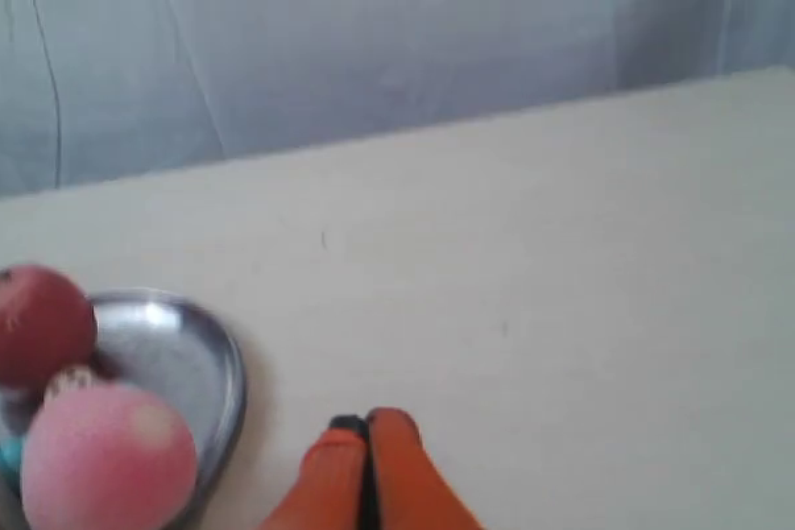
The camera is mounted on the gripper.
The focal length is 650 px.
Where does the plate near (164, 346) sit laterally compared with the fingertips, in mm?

About 138 millimeters left.

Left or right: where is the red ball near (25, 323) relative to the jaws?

For the red ball near (25, 323), it's left.

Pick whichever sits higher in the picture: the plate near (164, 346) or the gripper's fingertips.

The plate near (164, 346) is higher in the picture.

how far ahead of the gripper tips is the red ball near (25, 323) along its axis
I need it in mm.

That'd be 258 millimeters.

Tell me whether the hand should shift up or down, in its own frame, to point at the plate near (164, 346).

For pointing at the plate near (164, 346), the required vertical shift in the gripper frame is down.

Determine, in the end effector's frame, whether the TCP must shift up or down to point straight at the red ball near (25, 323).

In the gripper's own frame, the vertical direction toward the red ball near (25, 323) is down.

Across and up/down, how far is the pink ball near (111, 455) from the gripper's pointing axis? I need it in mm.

It's 106 millimeters left and 88 millimeters down in the gripper's frame.

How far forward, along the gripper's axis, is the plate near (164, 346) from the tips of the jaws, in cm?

Estimated 30.6 centimeters.

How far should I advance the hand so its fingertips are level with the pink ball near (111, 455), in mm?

Around 131 millimeters forward.

